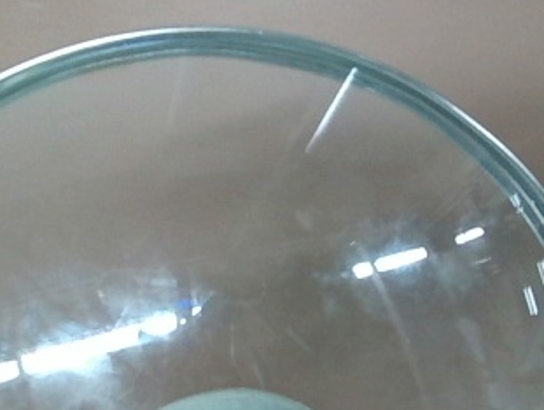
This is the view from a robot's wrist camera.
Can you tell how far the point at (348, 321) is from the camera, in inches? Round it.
approx. 16 in
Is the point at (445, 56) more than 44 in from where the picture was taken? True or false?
false
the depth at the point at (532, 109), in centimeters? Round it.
approx. 46 cm
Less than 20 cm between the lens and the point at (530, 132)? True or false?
false
